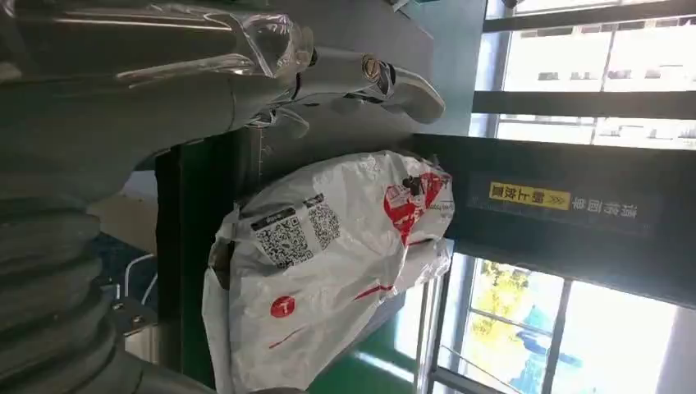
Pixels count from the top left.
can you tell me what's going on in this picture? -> a white plastic mailing bag with qr codes and red markings rests by a dark panel, with grey robot parts on the left and bright windows on the right.
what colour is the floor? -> the floor is green.
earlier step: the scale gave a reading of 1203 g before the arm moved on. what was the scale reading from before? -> 1203 g
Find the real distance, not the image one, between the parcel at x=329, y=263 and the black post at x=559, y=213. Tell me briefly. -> 0.301 m
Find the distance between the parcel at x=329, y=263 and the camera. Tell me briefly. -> Approximately 0.274 m.
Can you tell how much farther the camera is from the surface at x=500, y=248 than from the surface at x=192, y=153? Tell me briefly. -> 0.188 m.
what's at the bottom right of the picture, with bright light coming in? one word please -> window
